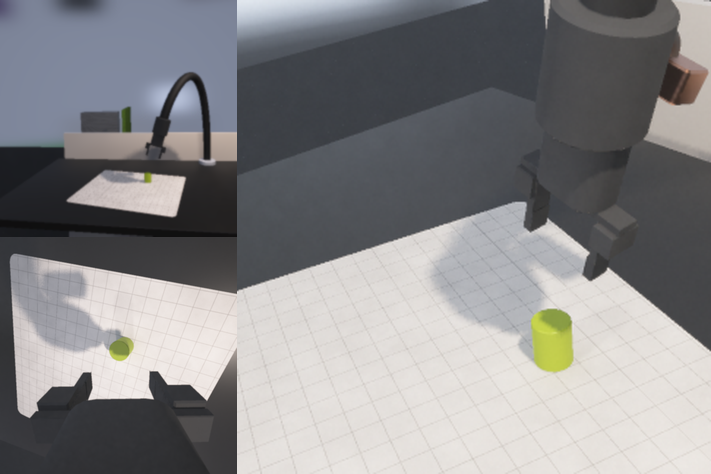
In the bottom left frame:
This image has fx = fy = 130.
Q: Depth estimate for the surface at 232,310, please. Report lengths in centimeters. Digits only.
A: 17.9
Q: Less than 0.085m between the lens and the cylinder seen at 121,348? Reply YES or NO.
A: NO.
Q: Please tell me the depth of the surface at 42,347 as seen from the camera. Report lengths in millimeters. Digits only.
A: 291
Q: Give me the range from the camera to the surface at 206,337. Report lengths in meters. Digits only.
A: 0.197
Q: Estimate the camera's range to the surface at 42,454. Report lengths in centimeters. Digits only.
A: 41.1
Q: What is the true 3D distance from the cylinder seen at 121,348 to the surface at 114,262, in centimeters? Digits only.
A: 13.6
